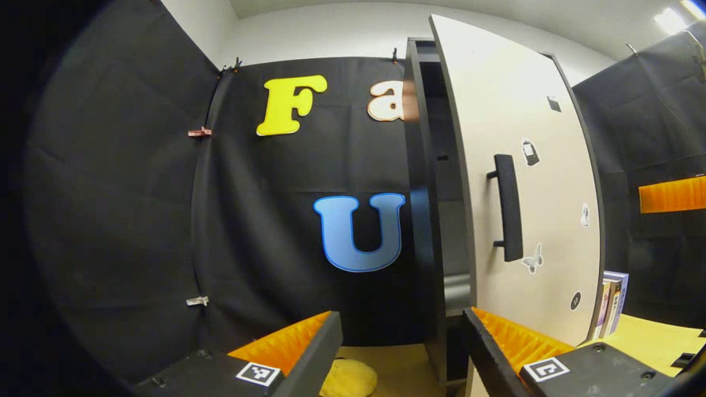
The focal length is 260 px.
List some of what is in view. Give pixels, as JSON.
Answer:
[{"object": "wooden tabletop", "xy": [406, 388]}]

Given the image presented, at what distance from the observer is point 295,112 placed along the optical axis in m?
1.05

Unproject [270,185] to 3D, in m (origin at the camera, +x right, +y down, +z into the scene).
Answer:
(-0.343, -0.061, 1.000)

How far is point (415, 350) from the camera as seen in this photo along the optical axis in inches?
32.51

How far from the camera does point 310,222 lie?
3.213ft

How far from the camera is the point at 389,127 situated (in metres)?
1.04

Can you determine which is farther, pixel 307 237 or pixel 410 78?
pixel 307 237

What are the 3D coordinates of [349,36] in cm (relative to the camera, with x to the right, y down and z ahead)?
(-6.6, -105.1, 117.3)

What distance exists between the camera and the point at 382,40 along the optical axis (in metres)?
1.15

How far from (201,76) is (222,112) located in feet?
0.85

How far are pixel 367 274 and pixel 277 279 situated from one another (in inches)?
14.39

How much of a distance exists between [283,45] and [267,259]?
1293mm

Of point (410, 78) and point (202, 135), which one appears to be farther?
point (202, 135)

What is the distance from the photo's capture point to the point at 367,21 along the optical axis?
119.2 cm

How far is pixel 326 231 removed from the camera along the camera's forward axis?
97.5 cm

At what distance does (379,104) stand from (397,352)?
3.951 ft

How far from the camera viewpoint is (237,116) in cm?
104.9
